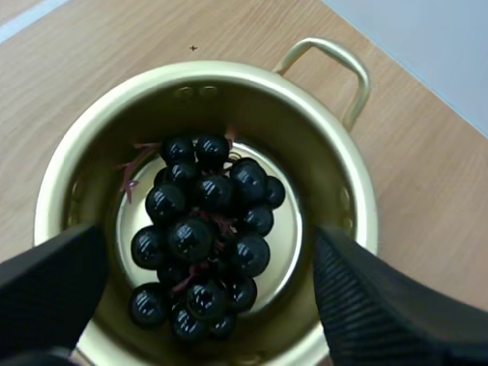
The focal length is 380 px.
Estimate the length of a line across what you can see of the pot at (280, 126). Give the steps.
Actual size ≈ 16.0 cm
Edges: (35, 217), (374, 198)
Size in pixels = sqrt((374 - 35)^2 + (217 - 198)^2) = 340 px
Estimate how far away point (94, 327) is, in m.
0.154
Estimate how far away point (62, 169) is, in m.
0.177
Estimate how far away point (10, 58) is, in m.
0.271
